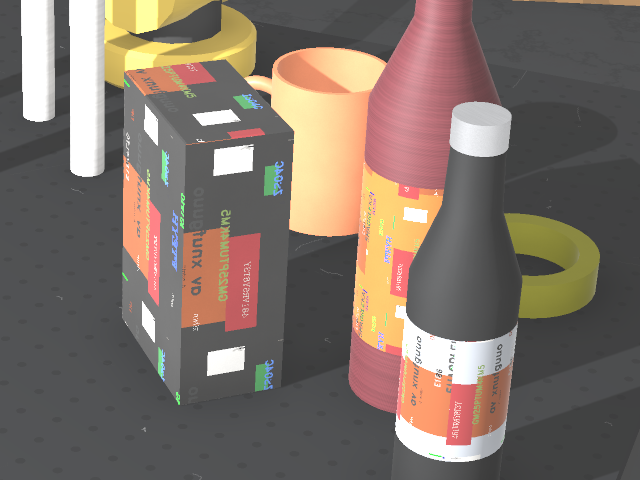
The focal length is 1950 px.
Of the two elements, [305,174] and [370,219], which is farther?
[305,174]

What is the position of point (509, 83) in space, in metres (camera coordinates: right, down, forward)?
(0.157, -0.130, 1.617)

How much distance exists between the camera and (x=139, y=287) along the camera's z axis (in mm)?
1196

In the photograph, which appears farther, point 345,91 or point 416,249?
point 345,91

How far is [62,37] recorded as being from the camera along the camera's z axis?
5.423 feet

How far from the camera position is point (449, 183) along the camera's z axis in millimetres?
997

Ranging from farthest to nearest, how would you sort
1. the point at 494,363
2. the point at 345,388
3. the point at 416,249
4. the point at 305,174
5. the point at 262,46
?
the point at 262,46
the point at 305,174
the point at 345,388
the point at 416,249
the point at 494,363

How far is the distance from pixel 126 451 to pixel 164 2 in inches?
19.92

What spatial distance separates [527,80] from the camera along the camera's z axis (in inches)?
63.98

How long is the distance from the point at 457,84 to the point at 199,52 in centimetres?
50.9

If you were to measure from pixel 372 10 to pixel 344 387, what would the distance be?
9.573 feet

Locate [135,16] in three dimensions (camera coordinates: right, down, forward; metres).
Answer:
(-0.145, -0.176, 1.539)

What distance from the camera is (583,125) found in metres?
1.550

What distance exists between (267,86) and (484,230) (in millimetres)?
394

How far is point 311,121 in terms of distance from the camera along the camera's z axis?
1320 millimetres

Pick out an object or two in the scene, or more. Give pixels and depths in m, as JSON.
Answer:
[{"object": "box", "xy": [205, 228], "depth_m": 1.106}, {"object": "mug", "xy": [324, 132], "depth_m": 1.321}]

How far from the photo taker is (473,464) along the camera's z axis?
105.2cm

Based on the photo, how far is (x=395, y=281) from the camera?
3.682 ft
